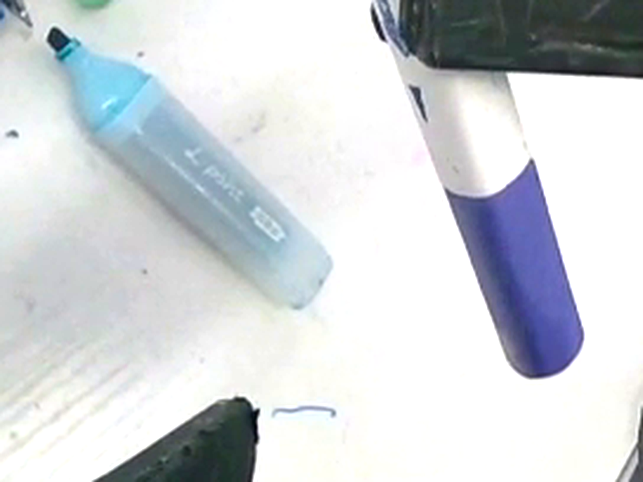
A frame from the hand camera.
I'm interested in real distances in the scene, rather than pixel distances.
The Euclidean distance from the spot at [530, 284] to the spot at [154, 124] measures six inches.
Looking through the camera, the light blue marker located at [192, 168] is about ten inches away.
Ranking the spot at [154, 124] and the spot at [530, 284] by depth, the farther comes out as the spot at [154, 124].
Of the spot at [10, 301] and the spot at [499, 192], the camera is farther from the spot at [10, 301].
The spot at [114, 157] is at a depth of ten inches.
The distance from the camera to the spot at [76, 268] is ten inches.
